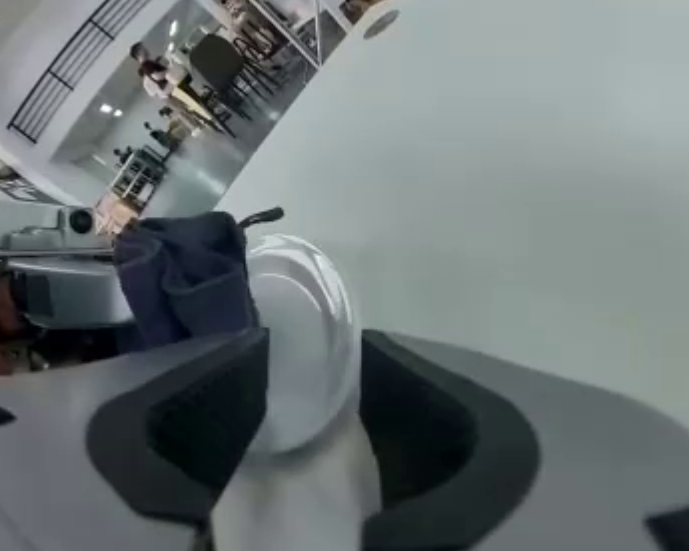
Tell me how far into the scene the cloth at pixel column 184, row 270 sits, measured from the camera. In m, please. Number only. 0.115
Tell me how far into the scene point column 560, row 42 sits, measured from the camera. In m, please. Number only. 0.136
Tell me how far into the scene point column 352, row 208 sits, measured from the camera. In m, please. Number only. 0.213
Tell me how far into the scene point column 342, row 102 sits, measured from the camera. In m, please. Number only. 0.289
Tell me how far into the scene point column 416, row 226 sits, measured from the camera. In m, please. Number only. 0.172
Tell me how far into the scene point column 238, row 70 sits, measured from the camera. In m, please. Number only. 2.170
